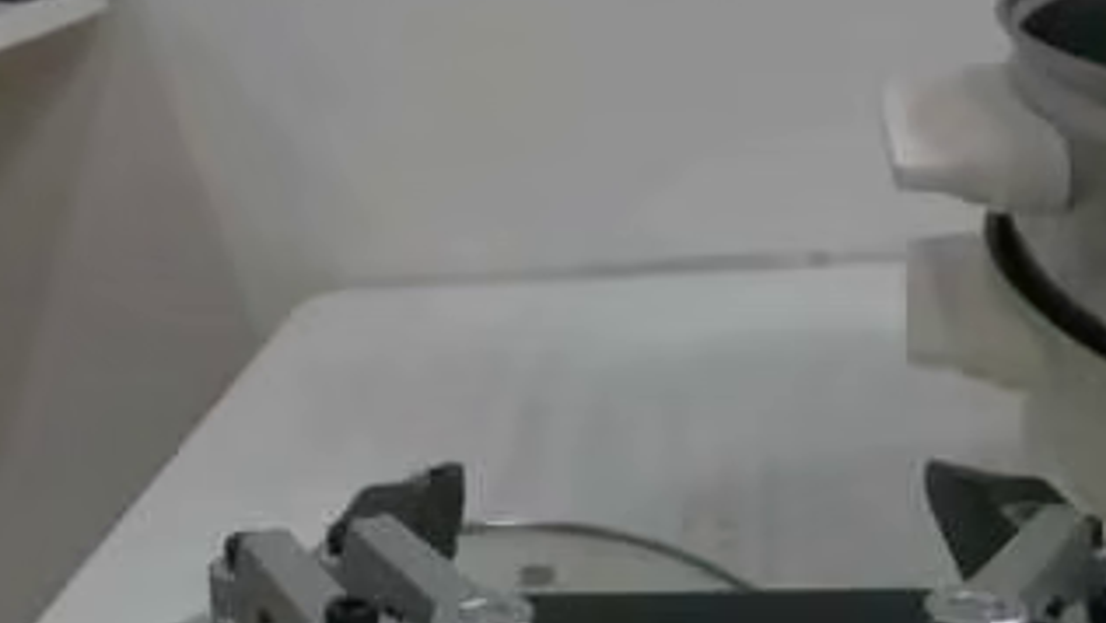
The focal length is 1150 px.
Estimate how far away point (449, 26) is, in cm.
68.7
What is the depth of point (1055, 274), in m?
0.313
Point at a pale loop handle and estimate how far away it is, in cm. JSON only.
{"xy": [981, 152], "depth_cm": 30.3}
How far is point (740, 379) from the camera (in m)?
0.593
